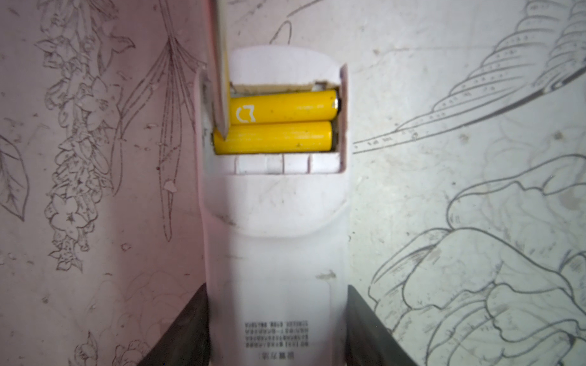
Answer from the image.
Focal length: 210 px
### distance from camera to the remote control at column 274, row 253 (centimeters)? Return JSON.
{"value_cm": 7.6}

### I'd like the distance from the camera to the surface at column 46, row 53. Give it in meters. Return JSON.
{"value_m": 0.086}

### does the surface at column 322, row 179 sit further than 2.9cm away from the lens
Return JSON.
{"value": true}

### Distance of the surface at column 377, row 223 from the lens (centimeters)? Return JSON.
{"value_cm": 9.6}

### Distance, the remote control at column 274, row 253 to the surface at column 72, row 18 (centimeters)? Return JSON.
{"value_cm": 12.8}

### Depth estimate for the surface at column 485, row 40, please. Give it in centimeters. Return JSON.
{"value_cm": 8.6}

